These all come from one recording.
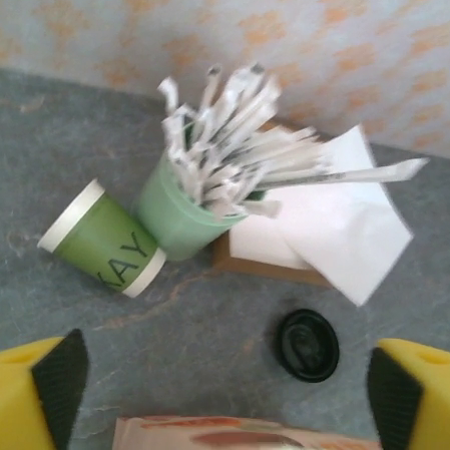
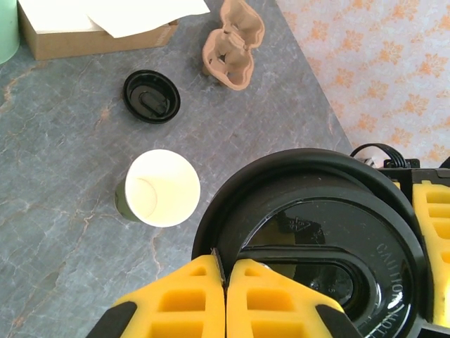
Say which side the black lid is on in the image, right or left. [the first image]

right

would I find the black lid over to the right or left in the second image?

left

